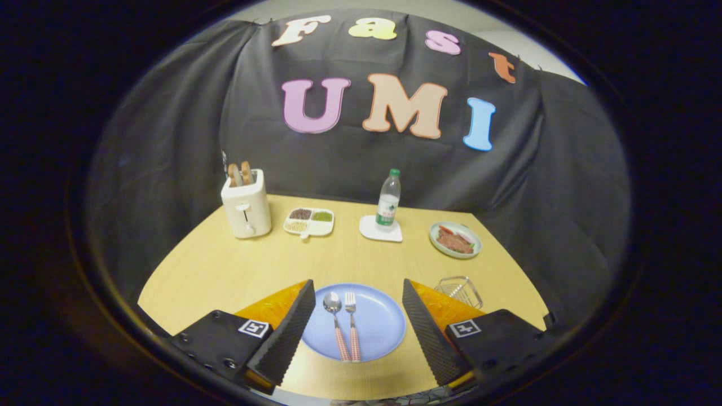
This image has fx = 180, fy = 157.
Is the surface at (421, 123) at a shallower depth than the surface at (507, 206)? (yes/no)
Yes
Find the distance between the surface at (359, 206) and the camera. Use cm. A rough figure will do. Digits only.
74
Camera distance of the surface at (216, 172)? Use cm. A rough figure will do. Digits only.
68
